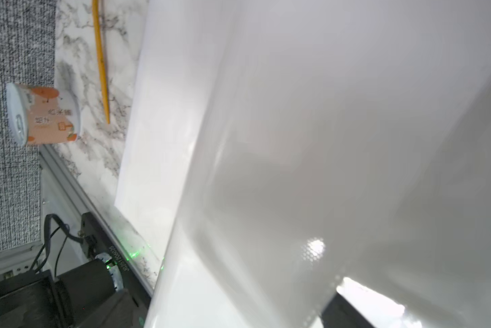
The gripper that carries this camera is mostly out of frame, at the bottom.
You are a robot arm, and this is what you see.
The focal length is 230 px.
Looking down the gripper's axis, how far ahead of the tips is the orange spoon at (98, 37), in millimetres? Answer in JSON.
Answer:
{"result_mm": 227}
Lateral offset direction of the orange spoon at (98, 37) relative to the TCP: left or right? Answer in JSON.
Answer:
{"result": "left"}
